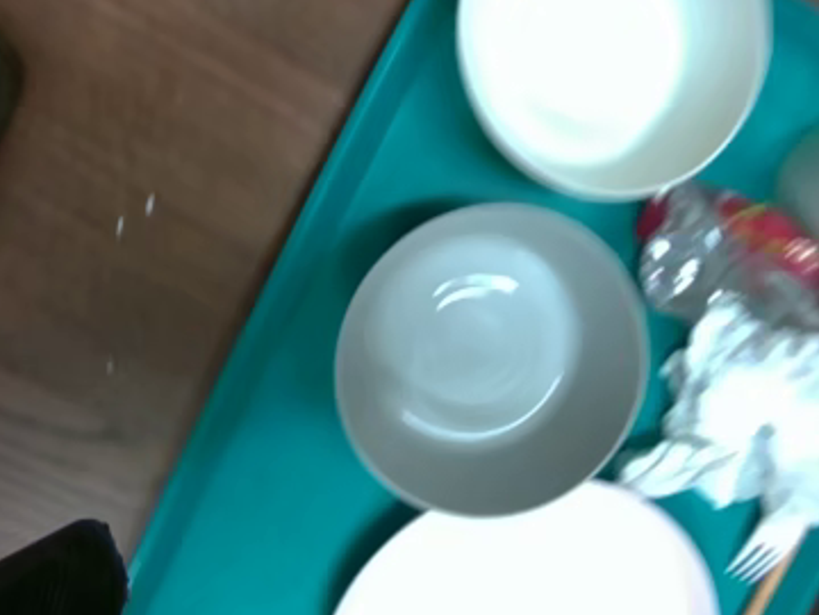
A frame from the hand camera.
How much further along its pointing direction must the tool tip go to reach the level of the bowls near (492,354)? 21 centimetres
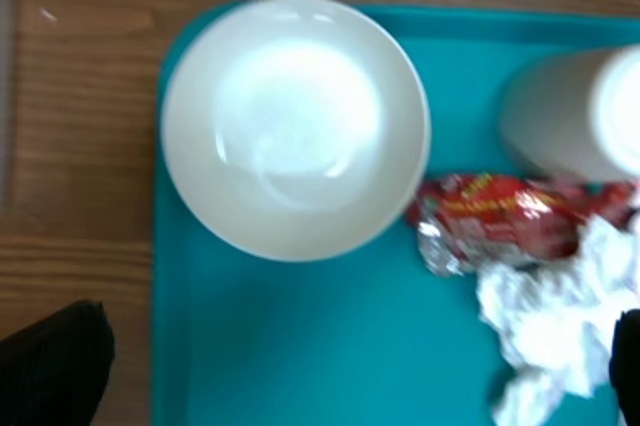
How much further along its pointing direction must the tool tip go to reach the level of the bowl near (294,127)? 18 centimetres
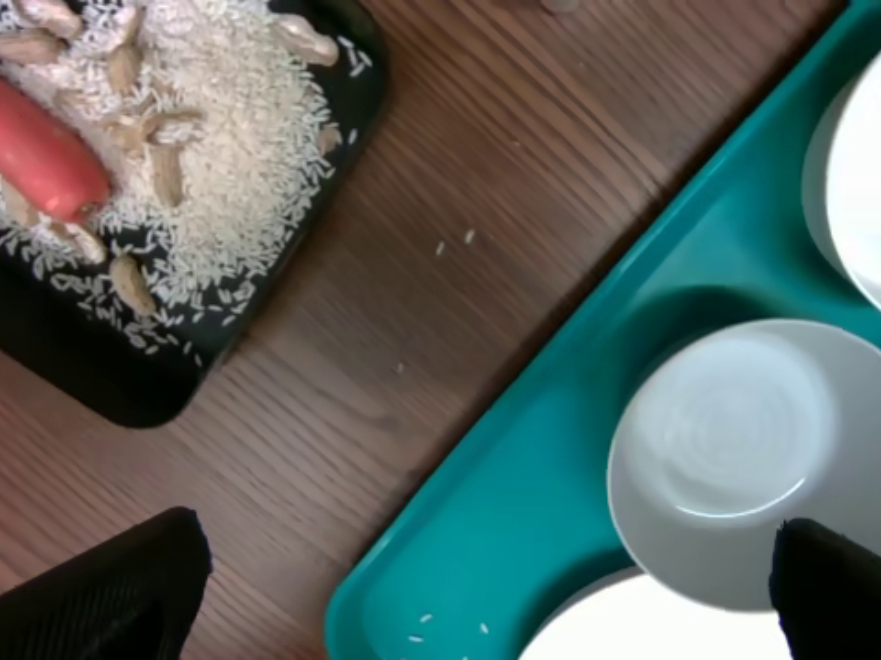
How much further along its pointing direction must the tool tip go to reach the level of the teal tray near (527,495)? 15 centimetres
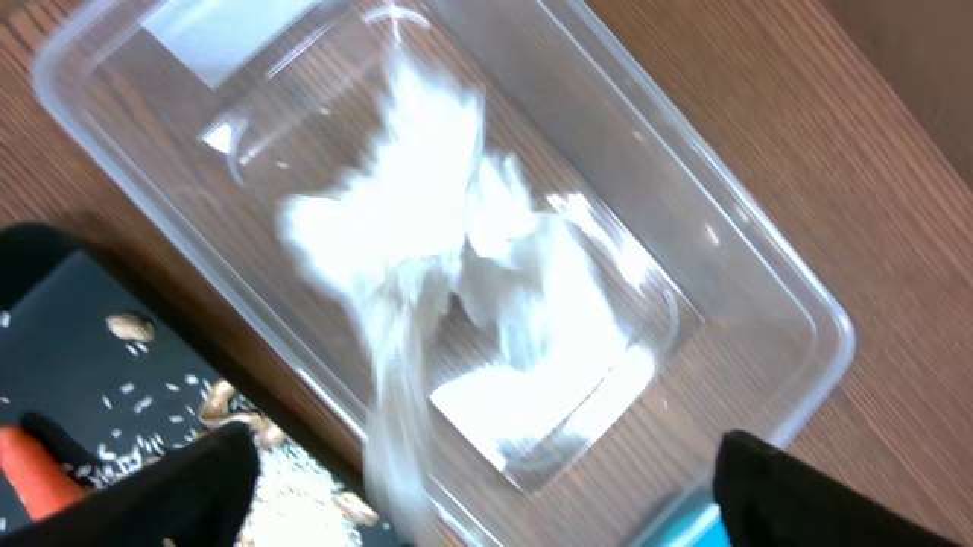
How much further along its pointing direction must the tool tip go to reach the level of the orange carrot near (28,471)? 12 centimetres
